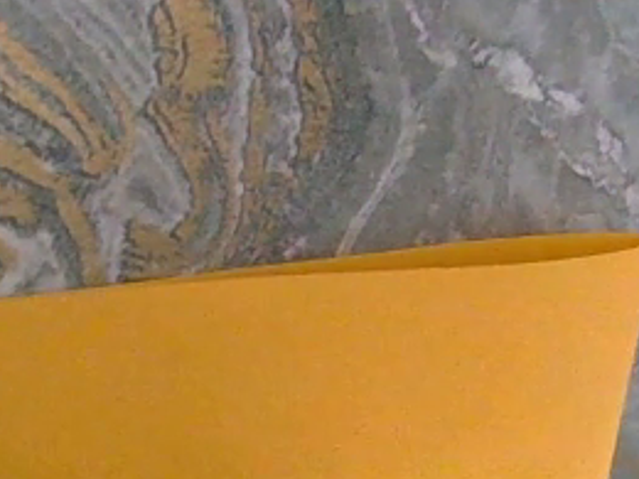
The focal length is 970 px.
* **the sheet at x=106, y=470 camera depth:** 76 mm
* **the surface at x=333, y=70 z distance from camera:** 83 mm
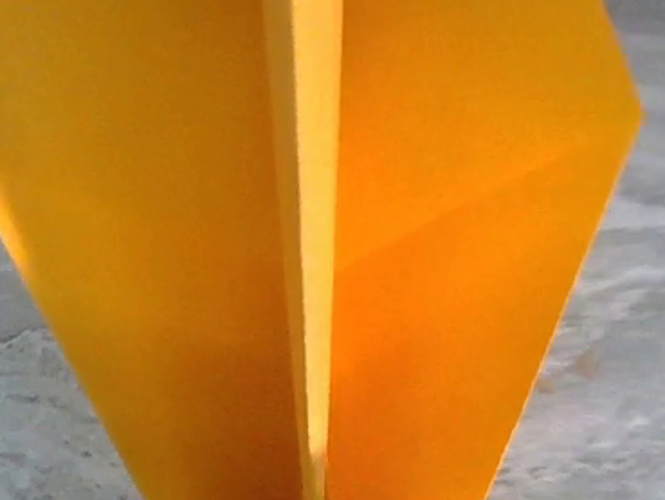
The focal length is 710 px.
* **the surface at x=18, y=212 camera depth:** 75 mm
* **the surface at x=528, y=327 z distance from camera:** 86 mm
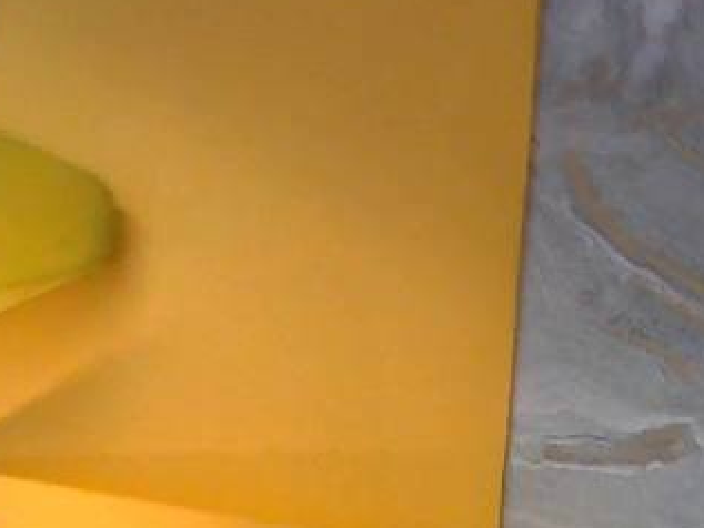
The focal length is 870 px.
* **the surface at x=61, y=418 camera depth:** 152 mm
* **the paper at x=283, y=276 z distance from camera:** 155 mm
